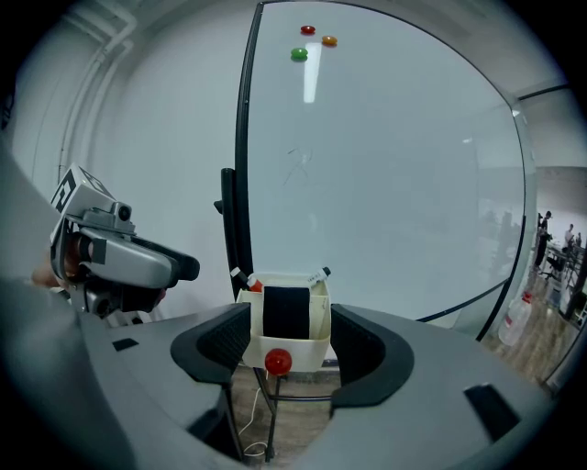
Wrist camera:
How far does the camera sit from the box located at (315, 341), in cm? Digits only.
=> 12.4
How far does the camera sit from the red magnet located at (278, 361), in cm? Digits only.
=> 11.9
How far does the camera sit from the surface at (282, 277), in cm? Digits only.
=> 22.0
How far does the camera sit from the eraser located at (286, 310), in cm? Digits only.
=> 14.1
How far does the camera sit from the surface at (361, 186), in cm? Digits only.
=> 18.5
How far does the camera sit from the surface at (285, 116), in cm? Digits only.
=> 17.0
